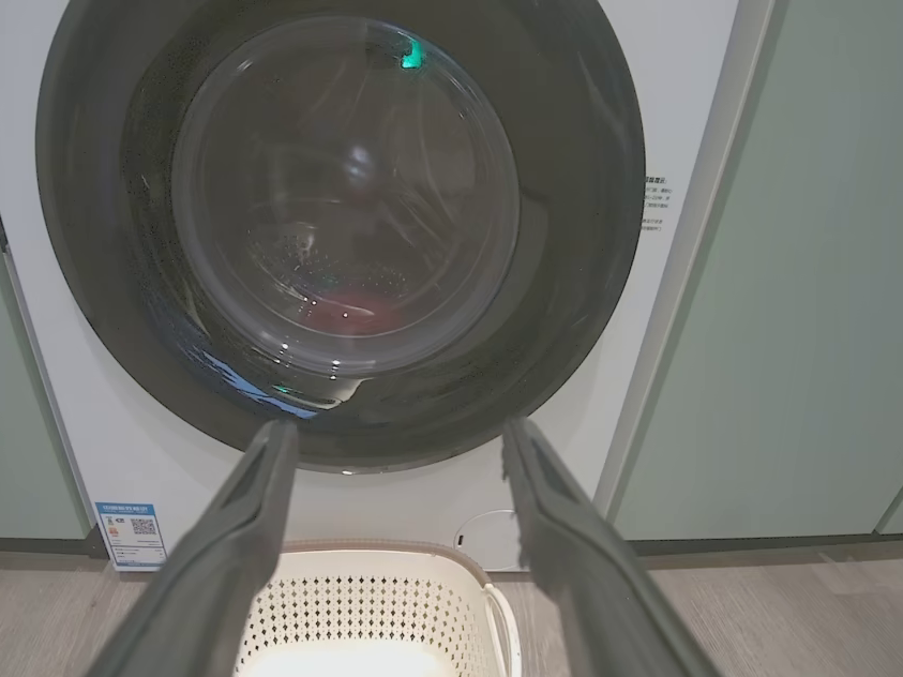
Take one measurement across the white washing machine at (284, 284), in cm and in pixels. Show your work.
Physical size ≈ 59.5 cm
Endpoints: (18, 284), (659, 284)
Size in pixels = 659 − 18 = 641 px
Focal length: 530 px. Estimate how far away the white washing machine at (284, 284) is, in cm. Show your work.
Distance = focal length × physical size / size in pixels = 530 × 59.5 / 641 = 49.2 cm
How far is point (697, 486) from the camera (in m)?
0.65
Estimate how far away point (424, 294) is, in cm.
51.7
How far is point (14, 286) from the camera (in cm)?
48.5
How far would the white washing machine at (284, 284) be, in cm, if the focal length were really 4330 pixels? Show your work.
Distance = focal length × physical size / size in pixels = 4330 × 59.5 / 641 = 401.9 cm
